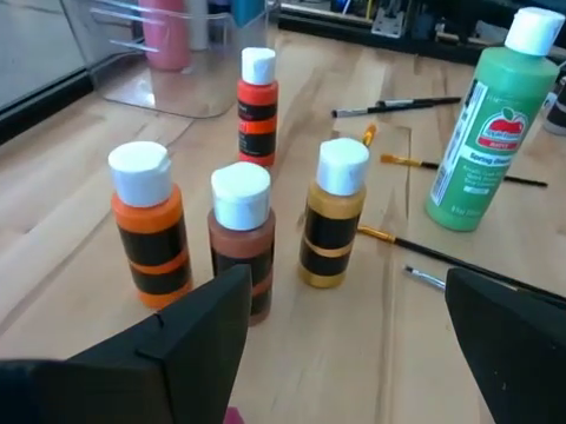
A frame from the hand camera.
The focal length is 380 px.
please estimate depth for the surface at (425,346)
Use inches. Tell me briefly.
The surface at (425,346) has a depth from the camera of 9.1 inches.
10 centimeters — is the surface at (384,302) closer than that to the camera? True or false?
False
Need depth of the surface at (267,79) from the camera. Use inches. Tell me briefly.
The z-distance from the camera to the surface at (267,79) is 12.4 inches.
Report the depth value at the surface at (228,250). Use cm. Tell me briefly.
The surface at (228,250) lies at roughly 19.8 centimeters from the camera.
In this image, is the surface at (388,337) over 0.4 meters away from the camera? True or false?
False
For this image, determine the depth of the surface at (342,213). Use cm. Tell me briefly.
The camera sees the surface at (342,213) at a depth of 21.0 centimeters.
